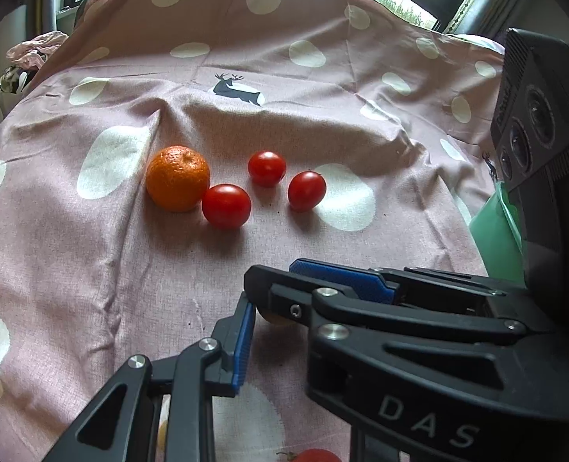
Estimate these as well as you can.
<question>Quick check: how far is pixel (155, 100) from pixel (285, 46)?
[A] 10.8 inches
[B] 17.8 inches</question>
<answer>A</answer>
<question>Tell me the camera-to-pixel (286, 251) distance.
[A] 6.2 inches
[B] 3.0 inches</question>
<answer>A</answer>
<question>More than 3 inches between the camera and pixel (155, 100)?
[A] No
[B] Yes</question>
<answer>B</answer>
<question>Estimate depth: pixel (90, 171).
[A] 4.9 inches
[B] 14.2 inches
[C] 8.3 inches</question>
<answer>A</answer>
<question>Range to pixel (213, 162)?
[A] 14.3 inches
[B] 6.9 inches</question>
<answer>B</answer>
